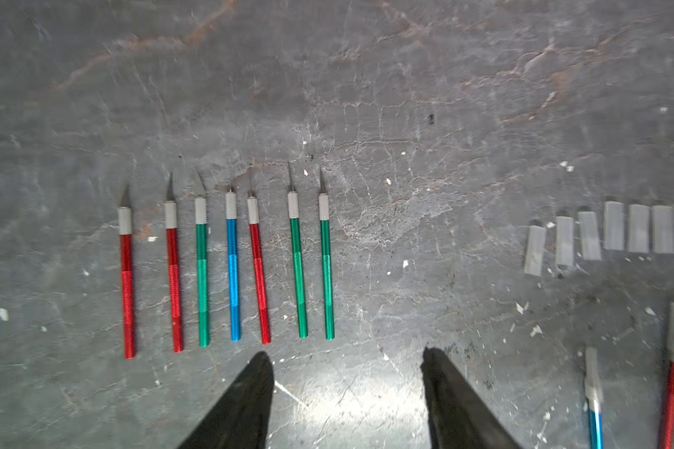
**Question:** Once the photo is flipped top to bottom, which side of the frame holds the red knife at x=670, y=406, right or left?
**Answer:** right

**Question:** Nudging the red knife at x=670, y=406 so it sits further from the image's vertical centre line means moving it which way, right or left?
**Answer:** right

